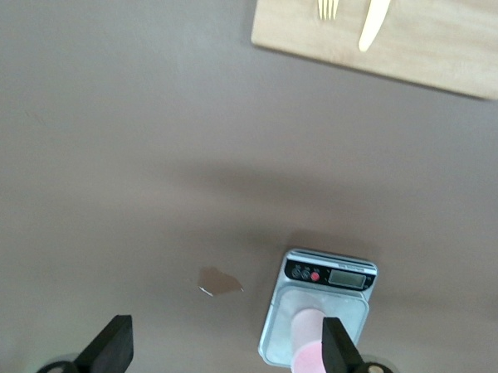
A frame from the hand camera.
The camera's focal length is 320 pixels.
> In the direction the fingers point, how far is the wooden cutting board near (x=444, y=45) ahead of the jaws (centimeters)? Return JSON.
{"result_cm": 25.0}
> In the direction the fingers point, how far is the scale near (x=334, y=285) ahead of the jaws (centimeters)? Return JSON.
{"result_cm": 31.1}
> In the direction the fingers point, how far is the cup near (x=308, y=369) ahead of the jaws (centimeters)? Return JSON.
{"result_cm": 23.5}
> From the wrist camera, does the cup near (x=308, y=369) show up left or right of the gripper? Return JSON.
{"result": "right"}
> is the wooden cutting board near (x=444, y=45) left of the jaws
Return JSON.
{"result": false}
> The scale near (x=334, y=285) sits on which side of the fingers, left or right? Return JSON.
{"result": "right"}
